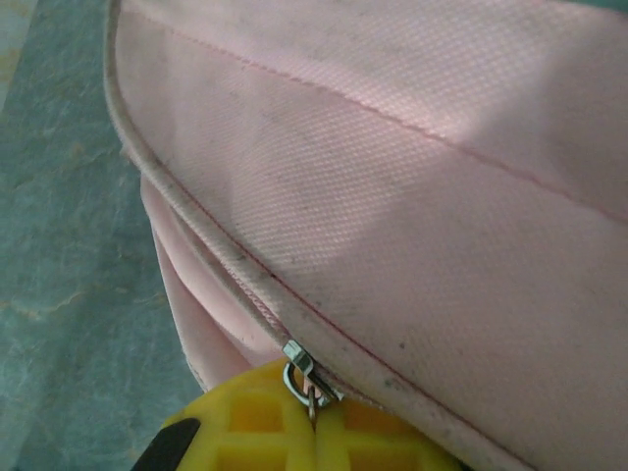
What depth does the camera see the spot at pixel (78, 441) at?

about 27.7 cm

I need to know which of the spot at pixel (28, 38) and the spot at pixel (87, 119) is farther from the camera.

the spot at pixel (28, 38)

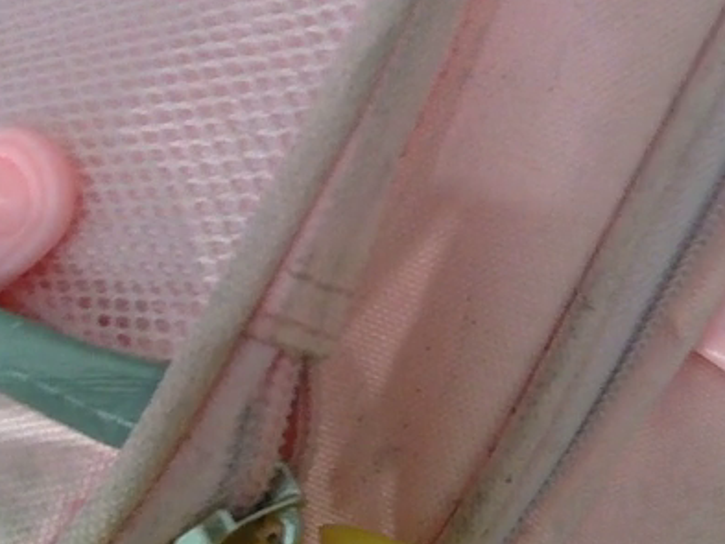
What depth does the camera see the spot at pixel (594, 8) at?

about 10.0 cm

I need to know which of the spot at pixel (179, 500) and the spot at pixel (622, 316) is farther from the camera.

the spot at pixel (622, 316)

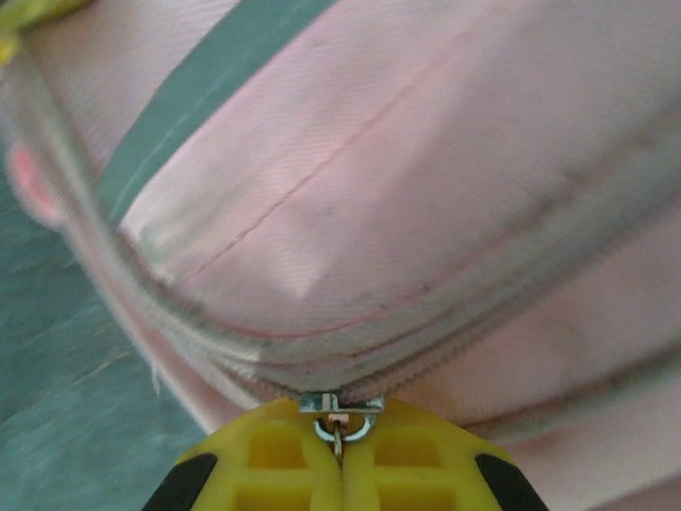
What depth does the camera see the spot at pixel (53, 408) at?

about 22.7 cm

